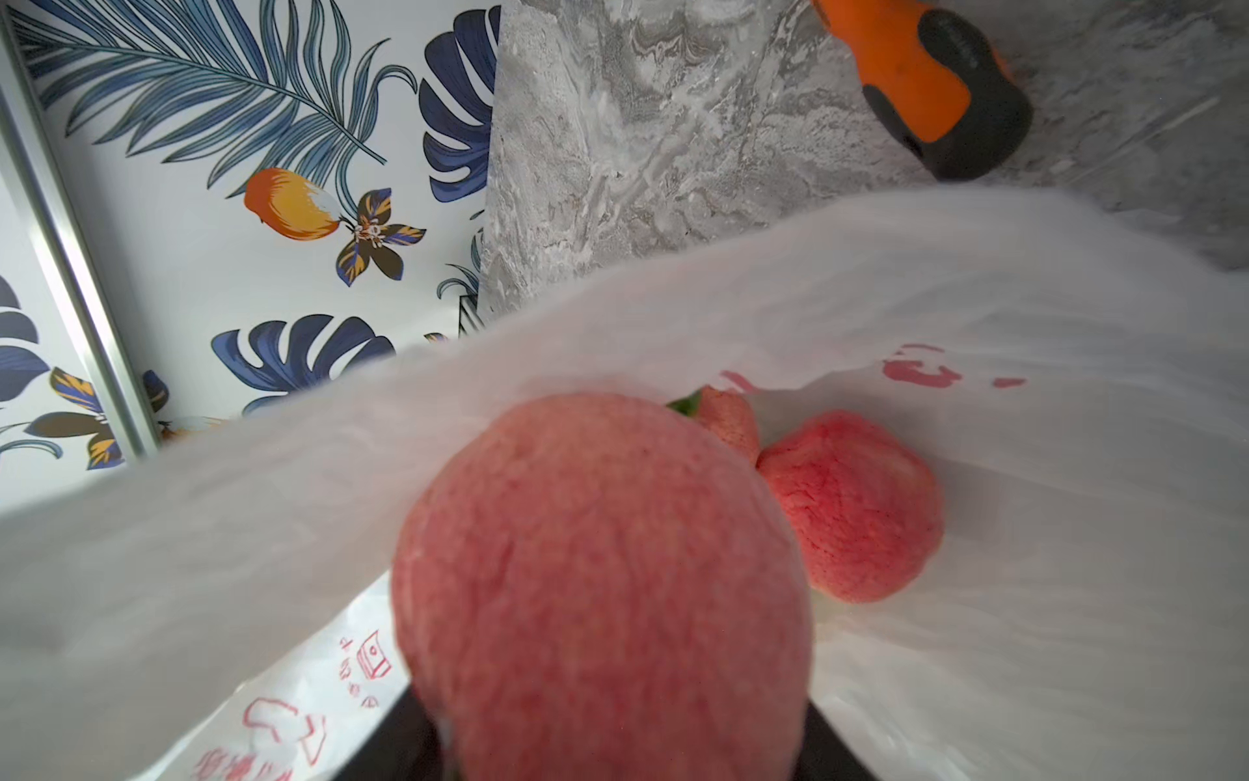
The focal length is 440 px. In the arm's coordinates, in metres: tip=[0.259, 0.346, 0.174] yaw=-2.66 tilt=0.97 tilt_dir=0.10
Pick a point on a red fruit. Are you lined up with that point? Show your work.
Red fruit: pixel (851, 504)
Where the gripper would land if lowered vertically: (855, 501)
Offset right in the image ≈ -0.001 m
Offset up in the image ≈ -0.002 m
Image right, in the arm's axes = (cos(yaw), sin(yaw)) = (cos(-2.66), sin(-2.66)) = (-0.886, -0.463)
Image up, in the arm's axes = (-sin(yaw), cos(yaw)) = (0.463, -0.886)
Move = offset right × image right + offset up × image up = -0.001 × (-0.886, -0.463) + (-0.002) × (0.463, -0.886) = (0.000, 0.002) m
New position = tip + move = (0.259, 0.346) + (0.000, 0.002) = (0.259, 0.348) m
Length of the move = √(0.000² + 0.002²) = 0.002 m
Lined up (within 0.02 m)? 0.002 < 0.02, so yes
